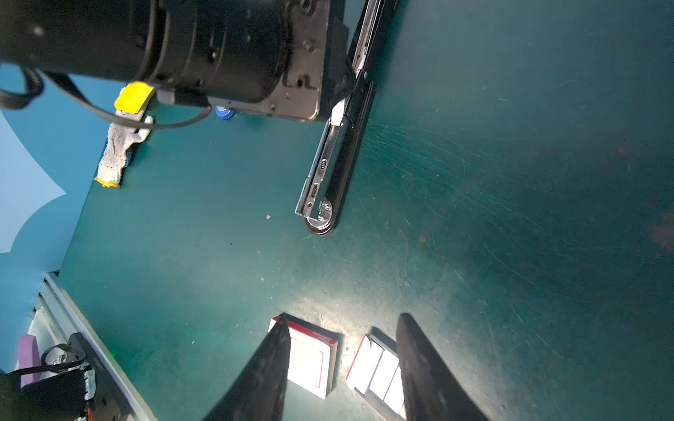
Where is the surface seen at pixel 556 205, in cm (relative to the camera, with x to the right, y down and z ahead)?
(14.7, 0.8, 16.0)

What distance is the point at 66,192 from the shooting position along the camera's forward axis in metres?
0.51

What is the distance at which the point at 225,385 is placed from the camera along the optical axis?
0.25m

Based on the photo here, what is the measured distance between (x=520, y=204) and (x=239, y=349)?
0.29 metres

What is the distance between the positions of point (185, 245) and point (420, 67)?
35.4cm

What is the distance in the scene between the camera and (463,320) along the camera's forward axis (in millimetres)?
171

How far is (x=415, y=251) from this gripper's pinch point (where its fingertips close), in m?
0.12

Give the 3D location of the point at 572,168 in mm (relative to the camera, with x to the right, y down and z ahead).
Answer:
(159, -15, 160)

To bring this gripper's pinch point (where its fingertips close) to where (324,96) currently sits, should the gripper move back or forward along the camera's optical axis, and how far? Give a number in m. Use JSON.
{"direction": "forward", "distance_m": 0.032}

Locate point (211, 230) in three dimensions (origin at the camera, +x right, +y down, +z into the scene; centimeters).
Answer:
(-16.6, 4.6, 30.7)

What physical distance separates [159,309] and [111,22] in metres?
0.36

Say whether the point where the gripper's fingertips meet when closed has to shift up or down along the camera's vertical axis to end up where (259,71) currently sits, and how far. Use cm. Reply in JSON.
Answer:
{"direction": "up", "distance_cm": 10.7}

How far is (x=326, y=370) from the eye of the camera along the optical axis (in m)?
0.20

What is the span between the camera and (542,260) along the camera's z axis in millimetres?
158

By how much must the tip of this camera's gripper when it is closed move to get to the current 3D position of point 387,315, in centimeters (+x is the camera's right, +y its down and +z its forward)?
(4.0, 4.4, 10.0)

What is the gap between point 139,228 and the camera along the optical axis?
384 mm

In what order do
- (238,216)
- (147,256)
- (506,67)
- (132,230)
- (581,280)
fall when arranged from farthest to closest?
(132,230) > (147,256) > (238,216) > (506,67) > (581,280)

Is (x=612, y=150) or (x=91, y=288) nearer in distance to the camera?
(x=612, y=150)

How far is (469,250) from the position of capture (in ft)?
0.58

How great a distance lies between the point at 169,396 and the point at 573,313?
16.01 inches

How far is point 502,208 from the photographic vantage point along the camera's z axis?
0.17m

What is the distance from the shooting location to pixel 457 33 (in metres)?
0.21

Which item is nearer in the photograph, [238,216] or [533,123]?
[533,123]

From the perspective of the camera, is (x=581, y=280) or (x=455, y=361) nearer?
(x=581, y=280)

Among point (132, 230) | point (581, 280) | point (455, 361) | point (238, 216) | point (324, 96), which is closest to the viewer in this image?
point (324, 96)

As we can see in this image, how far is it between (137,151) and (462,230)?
0.55m

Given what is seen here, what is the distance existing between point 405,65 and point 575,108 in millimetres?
135
